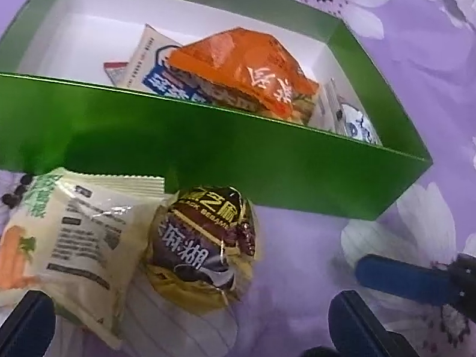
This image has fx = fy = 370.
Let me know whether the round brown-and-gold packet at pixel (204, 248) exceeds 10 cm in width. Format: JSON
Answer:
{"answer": false}
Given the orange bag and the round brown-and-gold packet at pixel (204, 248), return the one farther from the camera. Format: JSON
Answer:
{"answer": "orange bag"}
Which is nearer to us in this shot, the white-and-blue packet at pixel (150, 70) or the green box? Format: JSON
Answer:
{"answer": "green box"}
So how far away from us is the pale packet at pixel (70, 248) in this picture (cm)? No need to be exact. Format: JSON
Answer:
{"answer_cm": 15}
